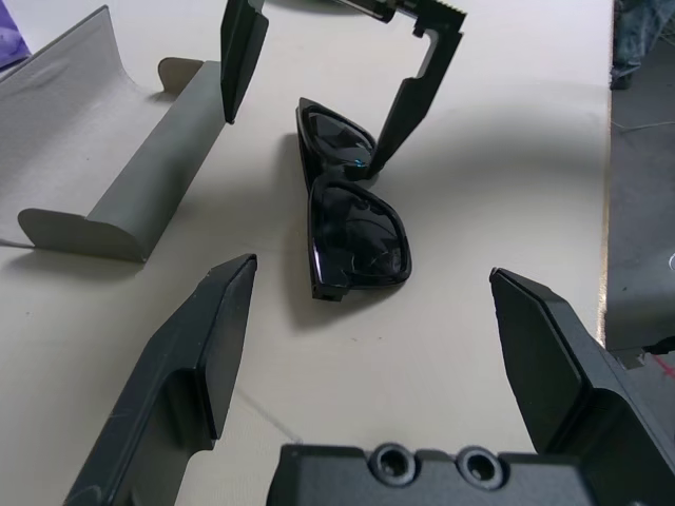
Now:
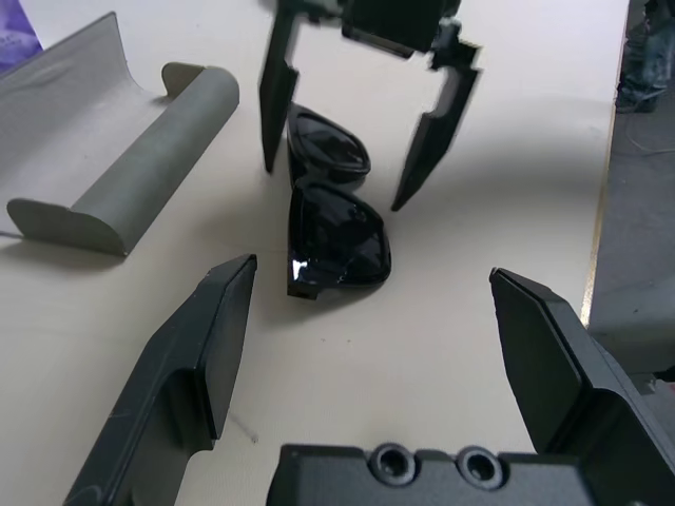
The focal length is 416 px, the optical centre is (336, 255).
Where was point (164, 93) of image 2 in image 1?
[160, 89]
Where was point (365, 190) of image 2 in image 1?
[380, 186]
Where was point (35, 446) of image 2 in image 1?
[77, 462]
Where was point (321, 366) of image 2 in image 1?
[352, 366]
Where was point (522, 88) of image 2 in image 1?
[520, 75]
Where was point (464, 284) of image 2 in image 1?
[482, 277]
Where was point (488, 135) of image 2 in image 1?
[491, 125]
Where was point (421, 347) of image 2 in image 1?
[446, 342]
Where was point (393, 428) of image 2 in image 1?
[428, 423]
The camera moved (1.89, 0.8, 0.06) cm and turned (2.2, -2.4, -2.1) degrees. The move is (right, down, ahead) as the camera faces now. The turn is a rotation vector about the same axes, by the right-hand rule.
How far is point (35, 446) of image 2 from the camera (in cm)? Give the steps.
Match in image 1: (77, 462)
Lens distortion: small
Corrected for the turn = (77, 462) rotated by (-2.2, 2.4, 2.1) degrees = (88, 467)
Shift in x = 88 - 35 = 53 px
Pixels from centre = 88 - 336 = -248 px
Depth = (focal length * move right - pixels from centre * move ahead) / shift = (416 * 1.89 - (-248) * 0.06) / 53 = (786.24 - (-14.88)) / 53 = 801.12 / 53 = 15.1 cm
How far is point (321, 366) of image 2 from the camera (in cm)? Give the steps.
Match in image 1: (352, 366)
Lens distortion: small
Corrected for the turn = (352, 366) rotated by (-2.2, 2.4, 2.1) degrees = (365, 384)
Shift in x = 365 - 321 = 44 px
Pixels from centre = 365 - 336 = 29 px
Depth = (focal length * move right - pixels from centre * move ahead) / shift = (416 * 1.89 - 29 * 0.06) / 44 = (786.24 - 1.74) / 44 = 784.5 / 44 = 17.8 cm
